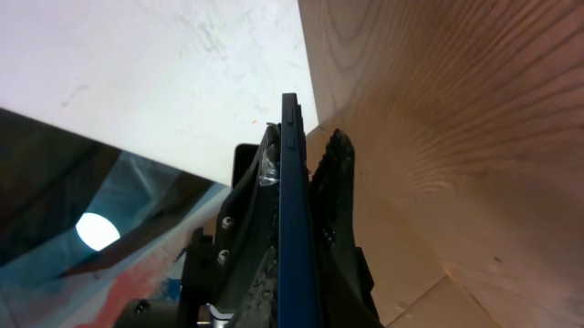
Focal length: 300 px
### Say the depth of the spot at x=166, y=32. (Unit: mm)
346

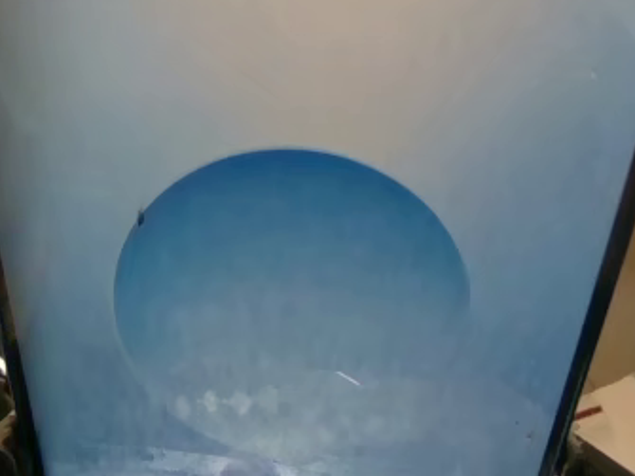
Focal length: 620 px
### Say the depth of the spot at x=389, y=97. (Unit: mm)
68

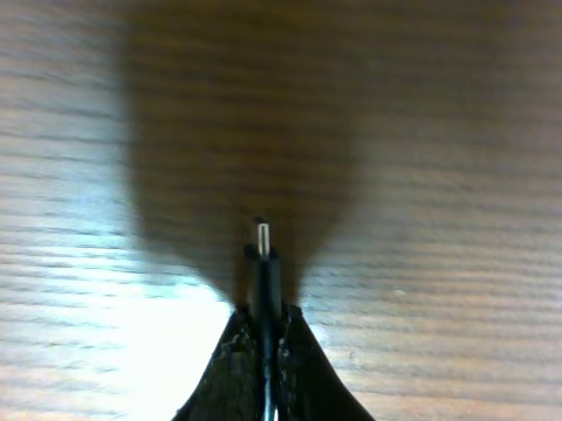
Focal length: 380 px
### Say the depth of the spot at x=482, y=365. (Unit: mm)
118

